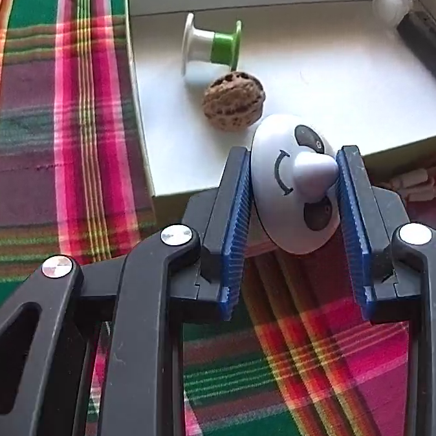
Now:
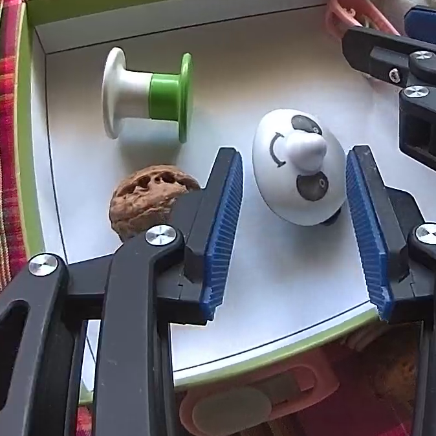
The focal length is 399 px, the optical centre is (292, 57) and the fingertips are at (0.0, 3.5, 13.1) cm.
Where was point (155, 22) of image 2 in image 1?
[212, 1]
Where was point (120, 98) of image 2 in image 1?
[193, 45]
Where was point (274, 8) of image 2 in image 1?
[292, 0]
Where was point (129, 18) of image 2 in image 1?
out of view
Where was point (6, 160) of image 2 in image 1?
[99, 80]
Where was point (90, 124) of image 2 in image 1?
[167, 62]
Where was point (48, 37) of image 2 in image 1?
[135, 3]
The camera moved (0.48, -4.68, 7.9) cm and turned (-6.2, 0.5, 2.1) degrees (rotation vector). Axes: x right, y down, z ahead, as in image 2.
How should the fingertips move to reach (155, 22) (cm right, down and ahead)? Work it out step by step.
In image 1: (212, 1)
Lens distortion: small
Corrected for the turn = (212, 1) rotated by (6.2, -0.5, -2.1) degrees = (204, -41)
Parallax in y = -41 − 22 = -63 px
Pixels from centre = -41 − 57 = -98 px
Depth = (focal length × move down − pixels from centre × move ahead) / parallax = (399 × (-4.68) − (-98) × 7.9) / (-63) = (-1867.32 − (-774.2)) / (-63) = -1093.12 / (-63) = 17.4 cm
Right of the camera ≈ -6.3 cm
Down from the camera ≈ -1.6 cm
Offset = (right, down, depth) − fingertips = (-6.3, -1.6, 17.4) − (0.0, 3.5, 13.1) = (-6.3, -5.1, 4.3) cm
Between the fingers? no
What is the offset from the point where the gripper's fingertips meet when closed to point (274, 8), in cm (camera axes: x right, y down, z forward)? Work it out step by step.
In image 1: (292, 0)
Lens distortion: small
Corrected for the turn = (292, 0) rotated by (6.2, -0.5, -2.1) degrees = (286, -45)
Parallax in y = -45 − 8 = -53 px
Pixels from centre = -45 − 57 = -102 px
Depth = (focal length × move down − pixels from centre × move ahead) / parallax = (399 × (-4.68) − (-102) × 7.9) / (-53) = (-1867.32 − (-805.8)) / (-53) = -1061.52 / (-53) = 20.0 cm
Right of the camera = (x − centre x) × depth / focal length = (274 − 292) × 20.0 / 399 = -0.9 cm
Down from the camera = (y − centre y) × depth / focal length = (8 − 57) × 20.0 / 399 = -2.5 cm
Offset = (right, down, depth) − fingertips = (-0.9, -2.5, 20.0) − (0.0, 3.5, 13.1) = (-0.9, -6.0, 6.9) cm
Between the fingers? no
